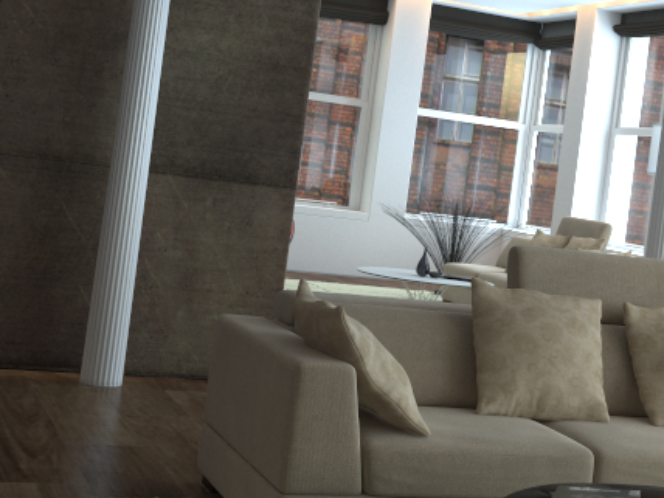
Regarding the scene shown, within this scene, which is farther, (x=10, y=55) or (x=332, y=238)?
(x=332, y=238)

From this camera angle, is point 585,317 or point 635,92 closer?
point 585,317

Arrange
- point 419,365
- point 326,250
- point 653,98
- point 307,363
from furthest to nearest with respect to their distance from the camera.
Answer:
point 326,250
point 653,98
point 419,365
point 307,363

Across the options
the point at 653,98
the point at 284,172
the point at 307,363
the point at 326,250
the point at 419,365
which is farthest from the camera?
the point at 326,250

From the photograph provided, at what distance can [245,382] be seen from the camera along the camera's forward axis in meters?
4.42

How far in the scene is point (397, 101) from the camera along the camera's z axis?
1440cm

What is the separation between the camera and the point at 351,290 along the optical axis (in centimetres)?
1264

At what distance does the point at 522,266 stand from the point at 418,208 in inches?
394

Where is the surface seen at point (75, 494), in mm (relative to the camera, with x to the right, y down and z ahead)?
(-812, 778, 4603)

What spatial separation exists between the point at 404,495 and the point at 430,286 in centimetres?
1040

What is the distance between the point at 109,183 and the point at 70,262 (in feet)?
1.58

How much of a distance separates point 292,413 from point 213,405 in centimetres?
87

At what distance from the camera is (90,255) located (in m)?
6.81

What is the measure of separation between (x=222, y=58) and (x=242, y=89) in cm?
19

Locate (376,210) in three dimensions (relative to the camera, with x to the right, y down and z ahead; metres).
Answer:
(0.46, -0.41, 14.45)

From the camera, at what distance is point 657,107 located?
41.9 feet

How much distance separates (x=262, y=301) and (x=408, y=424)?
10.0 feet

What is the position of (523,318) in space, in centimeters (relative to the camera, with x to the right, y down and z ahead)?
(65, 24, 470)

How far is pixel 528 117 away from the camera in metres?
15.2

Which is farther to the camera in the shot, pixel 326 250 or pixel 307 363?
pixel 326 250

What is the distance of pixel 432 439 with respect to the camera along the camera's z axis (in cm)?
415

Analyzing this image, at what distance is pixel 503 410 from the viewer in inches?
180

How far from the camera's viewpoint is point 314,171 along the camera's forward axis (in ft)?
47.7
